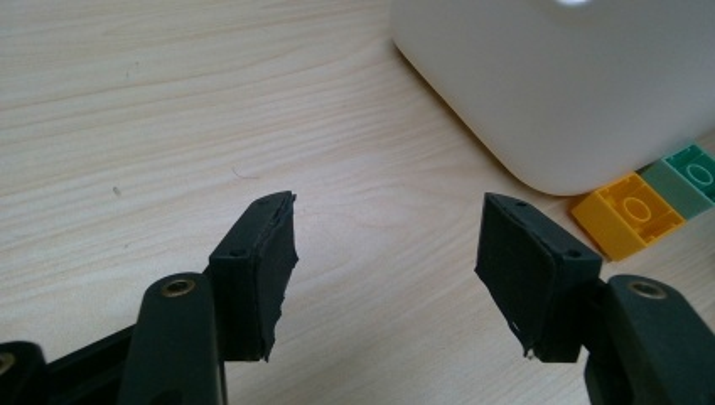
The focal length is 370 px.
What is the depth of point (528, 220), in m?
0.086
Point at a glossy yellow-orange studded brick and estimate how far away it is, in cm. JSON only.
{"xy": [626, 216], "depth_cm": 16.9}
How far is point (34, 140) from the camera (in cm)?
17.1
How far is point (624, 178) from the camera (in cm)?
17.8
